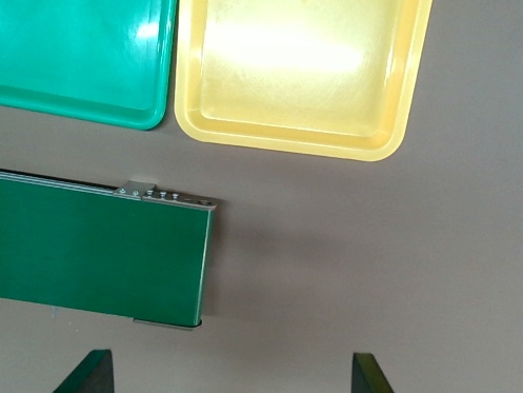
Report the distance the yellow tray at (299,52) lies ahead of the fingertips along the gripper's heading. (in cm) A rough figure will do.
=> 33 cm from the fingertips.
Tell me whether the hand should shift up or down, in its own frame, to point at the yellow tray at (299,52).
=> You'd move up.
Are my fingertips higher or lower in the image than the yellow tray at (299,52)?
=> The fingertips are lower in the image.
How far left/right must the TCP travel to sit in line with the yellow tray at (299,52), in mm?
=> From here, 55 mm right.
